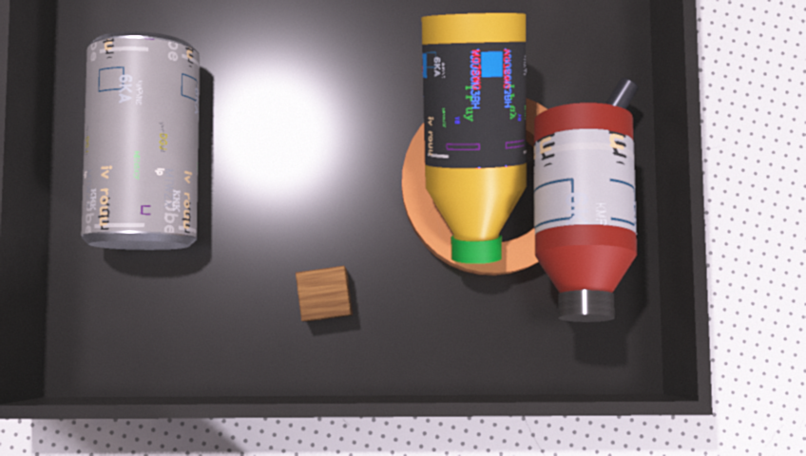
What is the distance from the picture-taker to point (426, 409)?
0.53 m

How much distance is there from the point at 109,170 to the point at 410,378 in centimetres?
21.9

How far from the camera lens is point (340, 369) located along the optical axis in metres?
0.60

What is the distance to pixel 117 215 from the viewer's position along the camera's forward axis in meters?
0.55

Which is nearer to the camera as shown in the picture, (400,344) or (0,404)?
(0,404)

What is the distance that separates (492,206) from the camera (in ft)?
1.79

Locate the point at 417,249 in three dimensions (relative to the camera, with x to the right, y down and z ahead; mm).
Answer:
(9, 13, 613)

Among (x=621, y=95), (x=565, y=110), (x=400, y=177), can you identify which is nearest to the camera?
(x=565, y=110)

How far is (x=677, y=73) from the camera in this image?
569 mm

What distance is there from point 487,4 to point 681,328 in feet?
0.79

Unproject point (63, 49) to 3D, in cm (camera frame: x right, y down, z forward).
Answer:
(-21.9, -11.5, 62.7)

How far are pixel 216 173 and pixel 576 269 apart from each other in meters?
0.24

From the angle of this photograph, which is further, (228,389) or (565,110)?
(228,389)

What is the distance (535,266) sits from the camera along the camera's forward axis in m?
0.61

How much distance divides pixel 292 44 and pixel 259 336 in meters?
0.19

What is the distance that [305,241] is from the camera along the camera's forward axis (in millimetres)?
614

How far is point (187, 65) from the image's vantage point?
1.895ft
